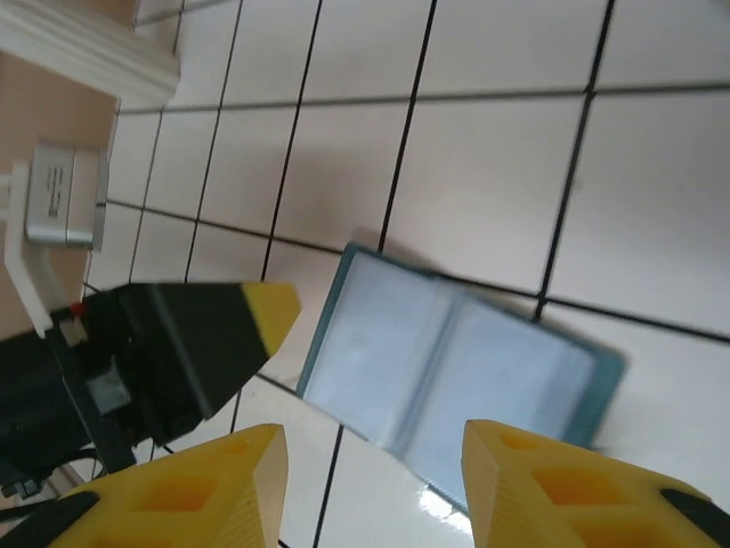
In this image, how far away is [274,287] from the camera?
209 millimetres

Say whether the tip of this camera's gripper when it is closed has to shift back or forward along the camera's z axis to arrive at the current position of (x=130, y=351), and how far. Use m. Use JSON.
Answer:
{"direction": "forward", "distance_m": 0.085}

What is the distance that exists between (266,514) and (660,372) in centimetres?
17.6

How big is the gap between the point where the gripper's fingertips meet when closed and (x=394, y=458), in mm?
177

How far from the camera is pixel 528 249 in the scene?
0.728 ft

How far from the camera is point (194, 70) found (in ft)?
1.374

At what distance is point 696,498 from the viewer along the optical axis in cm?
6.0

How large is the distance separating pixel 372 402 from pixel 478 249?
10.2 cm

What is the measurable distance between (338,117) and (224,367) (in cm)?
19.3

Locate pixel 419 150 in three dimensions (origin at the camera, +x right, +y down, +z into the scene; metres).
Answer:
(0.032, -0.076, 0.265)

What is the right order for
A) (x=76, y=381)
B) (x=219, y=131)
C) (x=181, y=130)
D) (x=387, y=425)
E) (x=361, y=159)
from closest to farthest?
1. (x=76, y=381)
2. (x=387, y=425)
3. (x=361, y=159)
4. (x=219, y=131)
5. (x=181, y=130)

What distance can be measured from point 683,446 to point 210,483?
0.625 feet

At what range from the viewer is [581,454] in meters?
0.072

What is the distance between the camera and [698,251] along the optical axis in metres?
0.181

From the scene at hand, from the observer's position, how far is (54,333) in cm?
16.3

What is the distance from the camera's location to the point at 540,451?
0.244 ft

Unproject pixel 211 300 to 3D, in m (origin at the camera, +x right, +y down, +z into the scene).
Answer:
(-0.063, 0.009, 0.185)

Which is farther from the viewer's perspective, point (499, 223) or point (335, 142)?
point (335, 142)

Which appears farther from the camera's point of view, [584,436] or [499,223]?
[499,223]

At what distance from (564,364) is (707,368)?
5.2 centimetres

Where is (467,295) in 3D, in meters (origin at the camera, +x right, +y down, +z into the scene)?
(0.052, 0.008, 0.230)

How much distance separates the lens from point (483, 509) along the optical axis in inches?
3.08

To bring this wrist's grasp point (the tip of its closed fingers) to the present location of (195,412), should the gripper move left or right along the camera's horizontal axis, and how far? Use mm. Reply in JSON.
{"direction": "left", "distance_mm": 71}

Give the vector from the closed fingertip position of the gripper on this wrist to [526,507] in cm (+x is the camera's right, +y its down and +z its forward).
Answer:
(1.9, -0.4, -3.4)

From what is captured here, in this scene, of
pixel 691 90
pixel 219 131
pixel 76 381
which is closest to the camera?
pixel 76 381

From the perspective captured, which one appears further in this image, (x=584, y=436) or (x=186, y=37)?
(x=186, y=37)

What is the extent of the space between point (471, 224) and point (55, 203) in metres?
0.191
